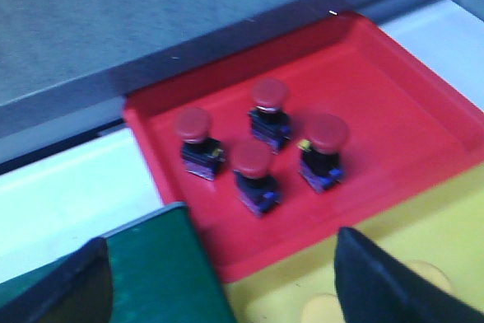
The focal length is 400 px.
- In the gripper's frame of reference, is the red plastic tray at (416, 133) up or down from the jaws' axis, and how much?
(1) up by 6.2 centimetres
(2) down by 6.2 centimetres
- (2)
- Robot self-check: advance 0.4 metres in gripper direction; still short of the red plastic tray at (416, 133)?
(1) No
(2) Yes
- (1)
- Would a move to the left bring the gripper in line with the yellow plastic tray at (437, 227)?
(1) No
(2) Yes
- (1)
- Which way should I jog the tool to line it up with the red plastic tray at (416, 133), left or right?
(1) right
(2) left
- (1)
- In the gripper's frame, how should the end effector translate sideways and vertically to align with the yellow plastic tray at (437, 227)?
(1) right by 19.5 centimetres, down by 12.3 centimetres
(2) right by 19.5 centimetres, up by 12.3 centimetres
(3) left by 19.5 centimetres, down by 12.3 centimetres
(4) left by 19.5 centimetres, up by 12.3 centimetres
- (1)
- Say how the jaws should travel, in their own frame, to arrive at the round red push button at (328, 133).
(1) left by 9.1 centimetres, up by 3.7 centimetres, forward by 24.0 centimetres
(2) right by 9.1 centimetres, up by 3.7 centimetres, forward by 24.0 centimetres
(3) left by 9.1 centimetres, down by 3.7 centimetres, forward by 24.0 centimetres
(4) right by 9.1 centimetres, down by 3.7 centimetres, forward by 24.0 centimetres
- (4)
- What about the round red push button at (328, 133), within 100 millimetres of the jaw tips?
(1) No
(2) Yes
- (1)
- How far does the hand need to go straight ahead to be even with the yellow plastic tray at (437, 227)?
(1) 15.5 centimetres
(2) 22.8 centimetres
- (2)
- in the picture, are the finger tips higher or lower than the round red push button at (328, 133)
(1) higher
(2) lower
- (2)
